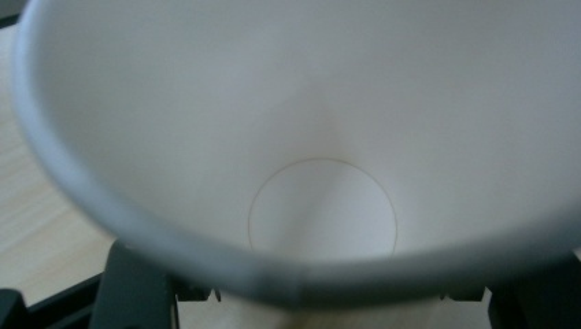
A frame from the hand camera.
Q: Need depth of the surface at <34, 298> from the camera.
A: 4.9 in
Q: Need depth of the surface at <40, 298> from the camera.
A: 4.9 in
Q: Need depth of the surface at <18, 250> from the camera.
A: 5.6 in
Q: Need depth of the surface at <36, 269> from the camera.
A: 5.3 in
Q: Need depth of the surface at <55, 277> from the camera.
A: 5.1 in
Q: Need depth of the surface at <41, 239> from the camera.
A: 5.7 in
